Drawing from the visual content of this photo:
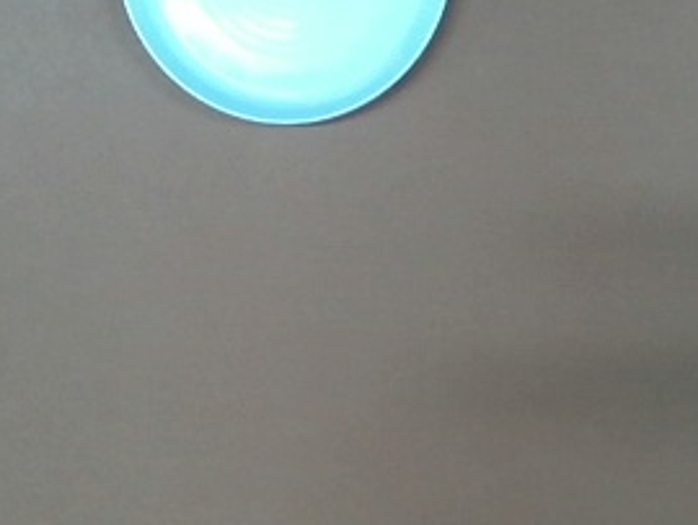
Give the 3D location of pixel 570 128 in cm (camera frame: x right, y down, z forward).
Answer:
(12.8, -7.8, 57.5)

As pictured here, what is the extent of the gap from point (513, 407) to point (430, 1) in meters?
0.243

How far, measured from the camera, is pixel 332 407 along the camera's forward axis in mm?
607

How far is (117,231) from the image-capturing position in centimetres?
59.8

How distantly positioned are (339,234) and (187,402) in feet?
0.453

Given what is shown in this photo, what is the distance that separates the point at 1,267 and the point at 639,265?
0.378 meters

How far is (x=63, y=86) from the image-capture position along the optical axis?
587mm

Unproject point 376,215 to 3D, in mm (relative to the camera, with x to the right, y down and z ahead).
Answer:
(16, -27, 588)

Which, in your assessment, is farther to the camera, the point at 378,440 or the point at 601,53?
the point at 378,440

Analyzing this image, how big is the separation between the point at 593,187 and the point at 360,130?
0.139 meters

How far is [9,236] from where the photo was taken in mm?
601

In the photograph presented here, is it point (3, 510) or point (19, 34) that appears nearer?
point (19, 34)

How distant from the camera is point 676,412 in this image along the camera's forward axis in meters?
0.596

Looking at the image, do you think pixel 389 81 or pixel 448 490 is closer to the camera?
pixel 389 81

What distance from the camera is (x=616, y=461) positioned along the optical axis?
0.602 meters

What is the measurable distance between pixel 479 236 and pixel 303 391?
141 mm

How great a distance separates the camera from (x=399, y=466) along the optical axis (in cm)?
61.0

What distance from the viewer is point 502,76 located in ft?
1.879

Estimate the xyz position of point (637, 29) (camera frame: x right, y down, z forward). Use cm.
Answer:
(16.5, -13.3, 56.5)

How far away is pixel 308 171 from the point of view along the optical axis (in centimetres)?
58.6

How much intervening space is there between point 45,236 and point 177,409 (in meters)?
0.129
